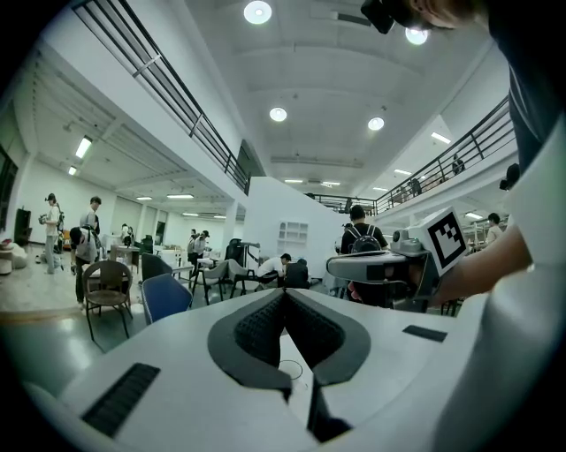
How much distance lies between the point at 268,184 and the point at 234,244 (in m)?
3.46

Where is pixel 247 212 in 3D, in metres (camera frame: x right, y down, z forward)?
(-1.597, -0.488, 5.408)

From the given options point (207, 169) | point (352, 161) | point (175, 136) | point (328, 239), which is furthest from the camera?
point (352, 161)

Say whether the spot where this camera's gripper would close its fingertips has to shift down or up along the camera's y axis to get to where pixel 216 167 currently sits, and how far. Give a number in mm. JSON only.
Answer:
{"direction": "up", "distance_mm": 1586}

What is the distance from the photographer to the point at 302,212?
534.1cm

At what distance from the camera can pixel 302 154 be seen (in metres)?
7.09

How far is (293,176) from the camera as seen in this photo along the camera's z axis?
958.0 cm

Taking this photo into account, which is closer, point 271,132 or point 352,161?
point 271,132

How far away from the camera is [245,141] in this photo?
19.207 ft

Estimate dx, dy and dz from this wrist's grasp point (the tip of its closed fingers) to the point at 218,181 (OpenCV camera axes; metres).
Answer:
(-1.896, -1.264, 3.344)

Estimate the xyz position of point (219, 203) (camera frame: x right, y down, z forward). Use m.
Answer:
(-2.834, -0.887, 5.370)

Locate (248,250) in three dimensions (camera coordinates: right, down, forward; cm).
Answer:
(-107.2, 77.3, 378.5)

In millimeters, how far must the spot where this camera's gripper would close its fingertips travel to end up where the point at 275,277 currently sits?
3392

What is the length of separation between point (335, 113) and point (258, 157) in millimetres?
4149

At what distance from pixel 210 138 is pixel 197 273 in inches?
141.50

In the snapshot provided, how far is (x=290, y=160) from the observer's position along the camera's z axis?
7.78 meters

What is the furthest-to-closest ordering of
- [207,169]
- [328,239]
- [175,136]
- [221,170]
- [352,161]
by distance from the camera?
[352,161] → [328,239] → [221,170] → [207,169] → [175,136]

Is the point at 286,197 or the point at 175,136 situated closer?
the point at 175,136

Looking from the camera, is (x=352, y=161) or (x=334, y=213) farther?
(x=352, y=161)

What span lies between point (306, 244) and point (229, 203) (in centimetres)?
326.3

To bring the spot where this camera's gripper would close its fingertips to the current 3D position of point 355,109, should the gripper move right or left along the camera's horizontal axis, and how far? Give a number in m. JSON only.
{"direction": "right", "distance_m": 2.684}

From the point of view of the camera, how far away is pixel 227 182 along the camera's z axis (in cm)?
390.9

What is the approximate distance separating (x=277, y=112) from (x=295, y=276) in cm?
530.9

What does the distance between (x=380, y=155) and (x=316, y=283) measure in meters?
7.06

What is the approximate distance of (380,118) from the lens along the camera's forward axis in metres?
3.42

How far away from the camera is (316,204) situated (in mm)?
5440

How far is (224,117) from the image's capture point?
3.53 meters
